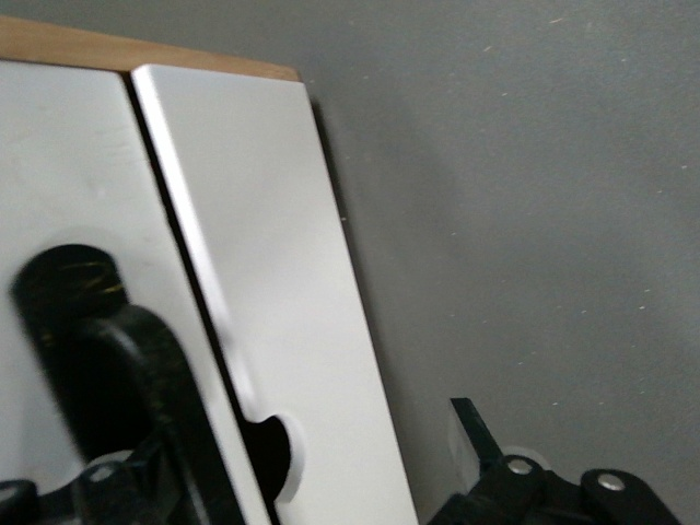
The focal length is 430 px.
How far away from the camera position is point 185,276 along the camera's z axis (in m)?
0.160

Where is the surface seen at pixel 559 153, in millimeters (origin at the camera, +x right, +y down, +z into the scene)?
(96, -53, 196)

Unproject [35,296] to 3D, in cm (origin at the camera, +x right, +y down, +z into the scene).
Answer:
(-8.7, 0.8, 11.5)

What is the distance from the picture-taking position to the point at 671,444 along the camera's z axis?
0.212 m

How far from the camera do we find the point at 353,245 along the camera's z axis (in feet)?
0.848

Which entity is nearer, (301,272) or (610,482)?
(610,482)

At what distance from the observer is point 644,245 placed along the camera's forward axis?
192mm

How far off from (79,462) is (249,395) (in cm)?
6.0

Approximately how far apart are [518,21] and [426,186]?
0.281 ft

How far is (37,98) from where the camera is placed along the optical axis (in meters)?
0.123

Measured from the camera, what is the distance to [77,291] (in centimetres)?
12.4

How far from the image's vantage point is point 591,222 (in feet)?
0.653

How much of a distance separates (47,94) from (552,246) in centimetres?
21.2

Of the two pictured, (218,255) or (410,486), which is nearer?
(218,255)

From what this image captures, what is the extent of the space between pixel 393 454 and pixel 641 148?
0.708 feet

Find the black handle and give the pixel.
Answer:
(121, 371)

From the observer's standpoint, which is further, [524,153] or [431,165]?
[431,165]

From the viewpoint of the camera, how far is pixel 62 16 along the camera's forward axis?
0.311 m
